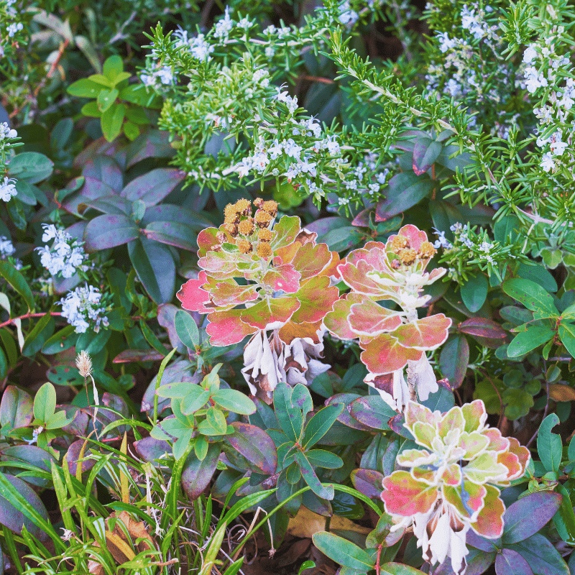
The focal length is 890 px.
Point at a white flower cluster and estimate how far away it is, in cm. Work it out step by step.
Location: (555, 111)
Edges: (540, 43), (574, 180)
Size in pixels = √((574 − 540)² + (180 − 43)²) = 141 px
True size ≈ 8.8 cm
Depth = focal length × true size ÷ size in pixels = 890 × 8.8 ÷ 141 = 55.5 cm
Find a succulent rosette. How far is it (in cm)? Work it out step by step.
Location: (264, 290)
Edges: (238, 201), (294, 382)
Size in pixels = √((294 − 238)² + (382 − 201)²) = 189 px
True size ≈ 11.1 cm
Depth = focal length × true size ÷ size in pixels = 890 × 11.1 ÷ 189 = 52.3 cm
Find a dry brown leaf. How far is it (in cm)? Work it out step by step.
Location: (319, 524)
Edges: (289, 523), (371, 530)
Size in pixels = √((371 − 289)² + (530 − 523)²) = 82 px
True size ≈ 5.4 cm
Depth = focal length × true size ÷ size in pixels = 890 × 5.4 ÷ 82 = 58.6 cm
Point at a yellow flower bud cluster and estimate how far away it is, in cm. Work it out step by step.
Location: (251, 225)
Edges: (243, 199), (261, 257)
Size in pixels = √((261 − 243)² + (257 − 199)²) = 61 px
True size ≈ 3.4 cm
Depth = focal length × true size ÷ size in pixels = 890 × 3.4 ÷ 61 = 49.6 cm
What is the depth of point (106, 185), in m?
0.712
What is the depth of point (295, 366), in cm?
56.8
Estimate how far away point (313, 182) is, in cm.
60.9
